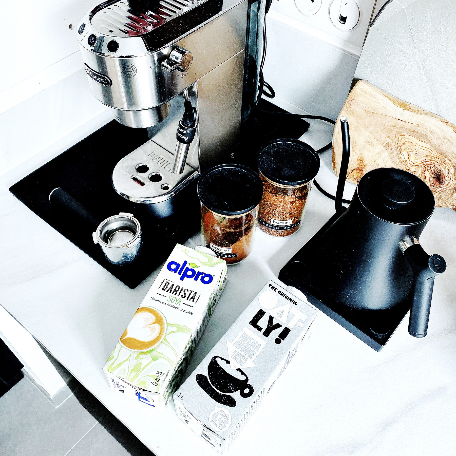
The estimated width of the oatly carton at column 244, row 366 is 3.3 inches.
The real-world width of the black electric kettle at column 374, row 247 is close to 7.1 inches.
A ruler laid along the glass storage jar at column 230, row 210 would read about 5.3 inches.
